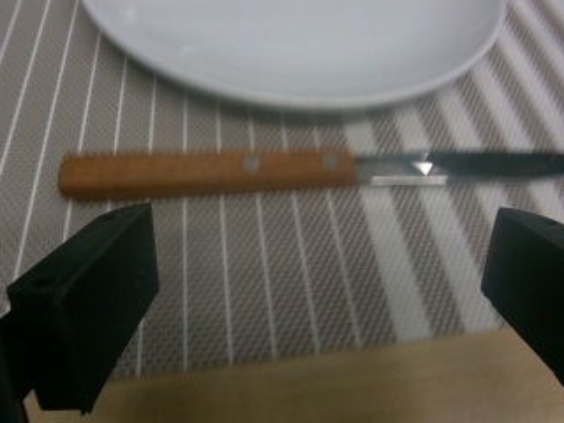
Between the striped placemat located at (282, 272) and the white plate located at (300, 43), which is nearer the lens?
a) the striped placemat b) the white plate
a
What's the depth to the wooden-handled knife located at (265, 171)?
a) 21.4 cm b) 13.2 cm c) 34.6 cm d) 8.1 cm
b
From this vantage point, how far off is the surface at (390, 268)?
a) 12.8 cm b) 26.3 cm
a
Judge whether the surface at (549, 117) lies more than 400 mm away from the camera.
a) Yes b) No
b
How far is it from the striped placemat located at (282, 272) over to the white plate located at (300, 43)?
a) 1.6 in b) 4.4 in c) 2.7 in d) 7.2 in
b
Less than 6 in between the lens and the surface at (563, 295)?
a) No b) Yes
b
